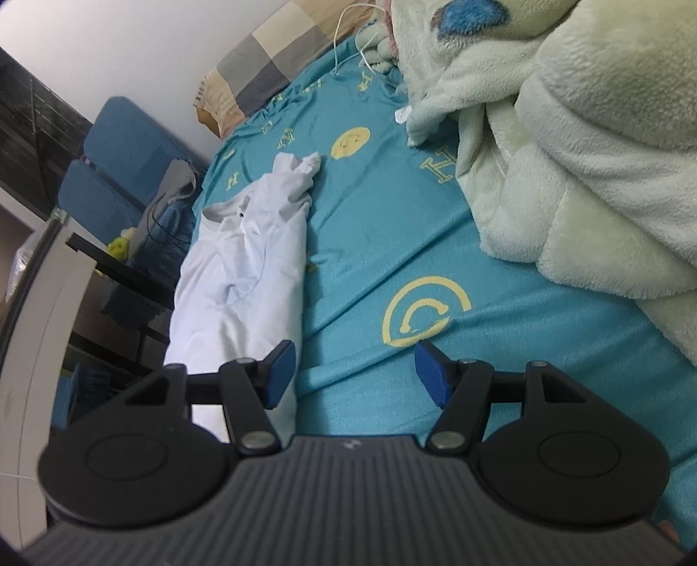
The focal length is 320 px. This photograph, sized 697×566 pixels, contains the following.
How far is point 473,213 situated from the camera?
0.868 ft

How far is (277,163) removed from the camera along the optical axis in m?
0.502

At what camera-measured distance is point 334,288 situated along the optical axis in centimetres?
32.0

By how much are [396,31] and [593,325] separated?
370 mm

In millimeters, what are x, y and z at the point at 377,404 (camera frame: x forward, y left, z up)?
(235, -19, -104)

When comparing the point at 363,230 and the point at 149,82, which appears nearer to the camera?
the point at 363,230

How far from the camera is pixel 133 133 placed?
43.50 inches

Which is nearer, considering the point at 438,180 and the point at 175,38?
the point at 438,180

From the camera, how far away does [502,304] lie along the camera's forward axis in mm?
216

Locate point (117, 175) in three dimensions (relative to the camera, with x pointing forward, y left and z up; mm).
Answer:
(1189, 1127, 455)

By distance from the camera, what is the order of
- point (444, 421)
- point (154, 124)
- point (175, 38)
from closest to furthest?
point (444, 421)
point (175, 38)
point (154, 124)

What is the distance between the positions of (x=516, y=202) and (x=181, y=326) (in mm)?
524

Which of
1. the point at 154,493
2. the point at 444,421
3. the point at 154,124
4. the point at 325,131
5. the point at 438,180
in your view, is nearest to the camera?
the point at 154,493

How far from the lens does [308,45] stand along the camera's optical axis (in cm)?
77.7

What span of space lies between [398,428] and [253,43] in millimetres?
1111

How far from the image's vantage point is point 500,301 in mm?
222

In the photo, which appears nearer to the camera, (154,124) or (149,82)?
(149,82)

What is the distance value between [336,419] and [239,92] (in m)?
0.993

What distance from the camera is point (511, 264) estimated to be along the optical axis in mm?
235

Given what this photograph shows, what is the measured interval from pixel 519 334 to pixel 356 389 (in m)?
0.136

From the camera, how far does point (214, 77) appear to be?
90.5cm

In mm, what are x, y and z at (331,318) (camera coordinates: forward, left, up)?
(298, 20, -45)

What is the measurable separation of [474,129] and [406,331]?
0.564 ft
